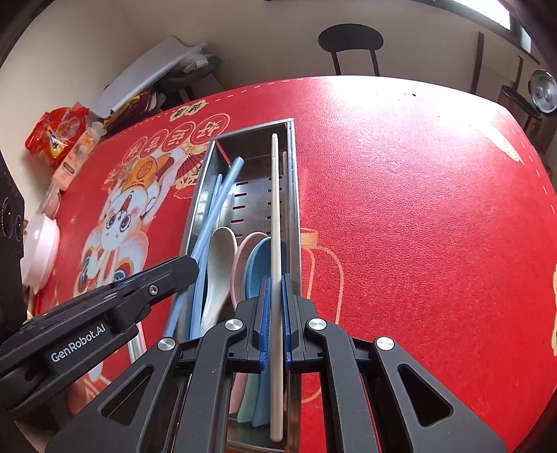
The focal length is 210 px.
Question: How long would a straight line from the spot at pixel (389, 246) to the spot at pixel (345, 159) be in inches? Tell me briefly.
Answer: Around 4.1in.

Question: Give the pixel coordinates of the utensil tray. Write "None" for anything that's not in the picture.
Answer: (296, 195)

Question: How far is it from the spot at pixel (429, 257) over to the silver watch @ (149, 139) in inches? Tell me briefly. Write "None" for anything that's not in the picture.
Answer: None

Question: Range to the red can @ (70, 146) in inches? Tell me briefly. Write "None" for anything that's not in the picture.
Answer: None

